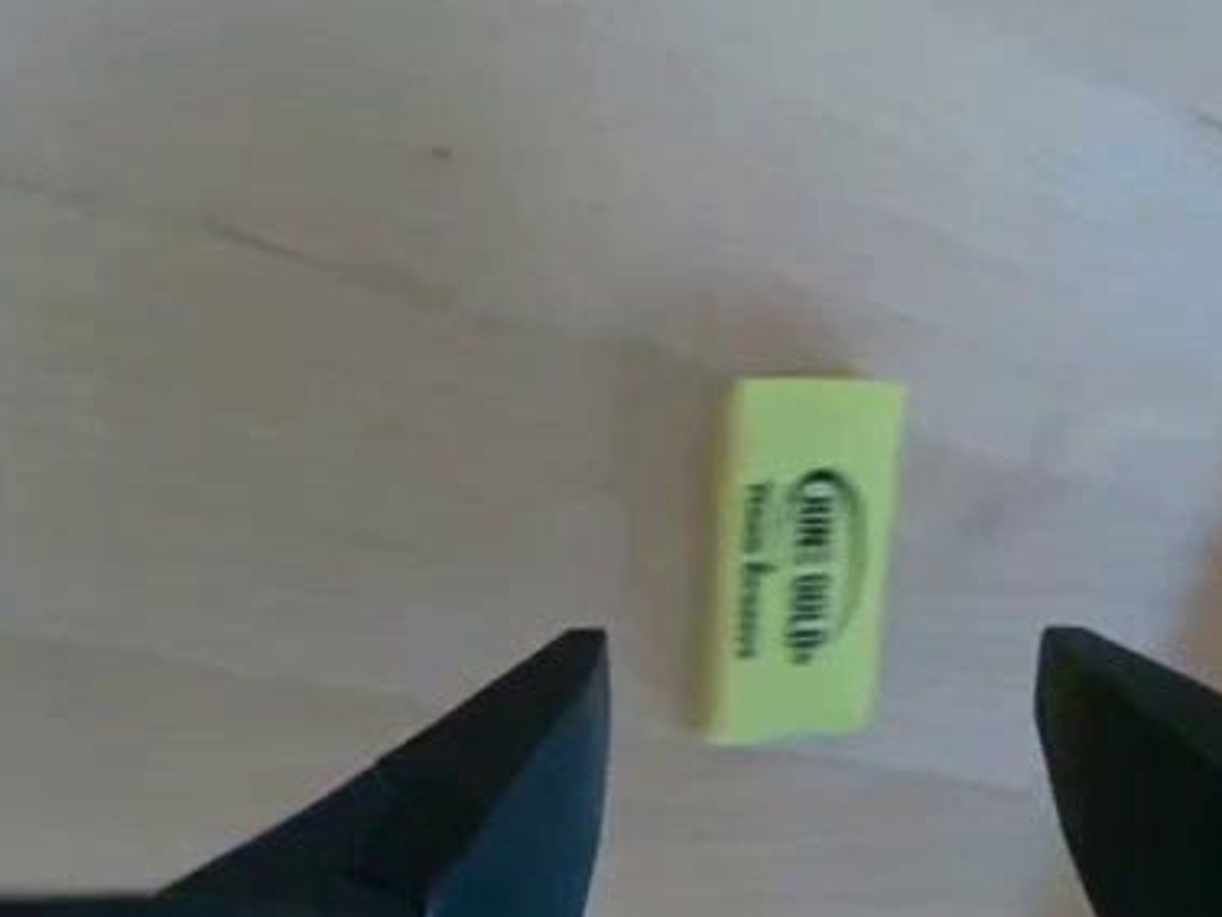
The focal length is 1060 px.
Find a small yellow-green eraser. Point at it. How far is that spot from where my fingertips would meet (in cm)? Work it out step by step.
Where the fingertips would meet: pixel (810, 708), depth ≈ 10.9 cm
Small yellow-green eraser: pixel (807, 463), depth ≈ 12.9 cm
Ahead = object depth - fingertip depth = 12.9 - 10.9 = 2.0 cm
Right of the fingertips ≈ 0.2 cm
Down from the fingertips ≈ -2.6 cm
Distance = √(ahead² + right² + down²) = √(2.0² + 0.2² + (-2.6)²) = 3.3 cm
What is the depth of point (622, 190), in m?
0.12
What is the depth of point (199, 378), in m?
0.11
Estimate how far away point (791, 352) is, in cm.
12.9
